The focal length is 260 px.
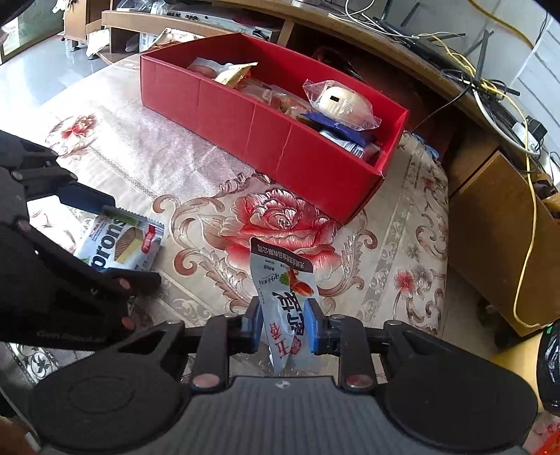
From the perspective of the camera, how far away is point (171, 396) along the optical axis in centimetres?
4.7

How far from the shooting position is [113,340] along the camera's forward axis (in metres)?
0.085

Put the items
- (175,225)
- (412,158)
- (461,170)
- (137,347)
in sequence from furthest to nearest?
(461,170)
(412,158)
(175,225)
(137,347)

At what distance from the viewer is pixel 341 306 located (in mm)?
197

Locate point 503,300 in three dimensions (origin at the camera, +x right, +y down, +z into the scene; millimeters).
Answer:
(473, 122, 397)

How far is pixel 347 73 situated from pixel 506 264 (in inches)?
18.99

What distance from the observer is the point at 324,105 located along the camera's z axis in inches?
10.17

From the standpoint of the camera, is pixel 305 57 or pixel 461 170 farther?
pixel 461 170

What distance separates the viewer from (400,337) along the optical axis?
0.078m

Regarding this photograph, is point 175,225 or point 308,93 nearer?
point 175,225

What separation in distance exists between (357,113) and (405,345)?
249mm

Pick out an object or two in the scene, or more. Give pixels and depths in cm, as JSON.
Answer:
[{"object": "silver-blue pouch", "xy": [284, 287], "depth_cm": 14.0}, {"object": "brown wooden cabinet", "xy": [497, 228], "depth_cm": 33.7}]

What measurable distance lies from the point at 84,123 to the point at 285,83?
0.283 metres

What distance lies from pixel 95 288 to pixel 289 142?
0.566 ft

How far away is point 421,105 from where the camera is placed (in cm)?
40.9

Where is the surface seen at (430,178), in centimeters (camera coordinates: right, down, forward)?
(21.3, -9.3, 32.4)

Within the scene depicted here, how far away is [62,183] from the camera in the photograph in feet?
0.397

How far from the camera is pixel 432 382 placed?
1.96 inches
